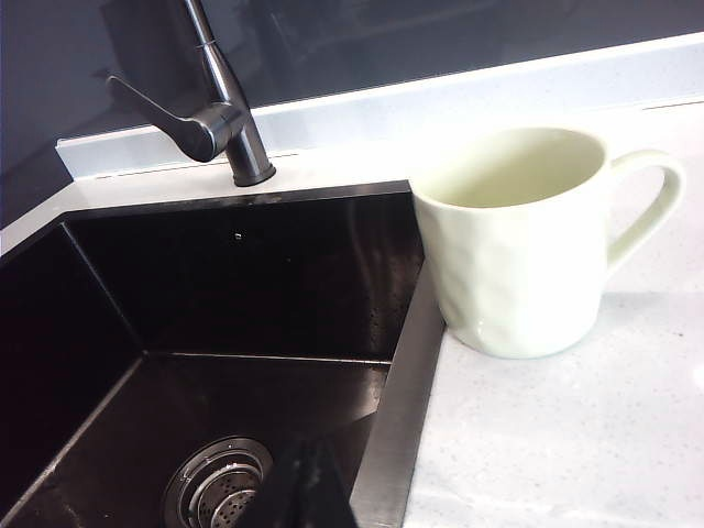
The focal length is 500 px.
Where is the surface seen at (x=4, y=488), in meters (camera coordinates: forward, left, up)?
(0.509, 0.362, -0.232)

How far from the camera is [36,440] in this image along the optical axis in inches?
21.38

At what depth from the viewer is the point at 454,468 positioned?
213 mm

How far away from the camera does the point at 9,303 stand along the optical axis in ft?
1.726

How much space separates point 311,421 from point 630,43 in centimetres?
47.0

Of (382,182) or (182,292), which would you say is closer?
(382,182)

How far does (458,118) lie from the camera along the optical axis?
51.2cm

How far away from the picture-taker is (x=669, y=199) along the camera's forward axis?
0.243 meters

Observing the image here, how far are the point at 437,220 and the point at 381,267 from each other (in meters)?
0.259

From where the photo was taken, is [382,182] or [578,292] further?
[382,182]

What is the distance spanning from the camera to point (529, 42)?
0.477 m

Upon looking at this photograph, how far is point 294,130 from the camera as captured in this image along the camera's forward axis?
576 millimetres

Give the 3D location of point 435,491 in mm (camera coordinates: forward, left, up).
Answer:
(207, -32, -94)

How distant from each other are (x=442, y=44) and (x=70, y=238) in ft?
1.535

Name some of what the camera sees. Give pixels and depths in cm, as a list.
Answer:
- mug (517, 235): 20.6 cm

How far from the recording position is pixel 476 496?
0.201 metres

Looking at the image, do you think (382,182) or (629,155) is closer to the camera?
(629,155)

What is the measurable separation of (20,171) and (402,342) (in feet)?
2.475
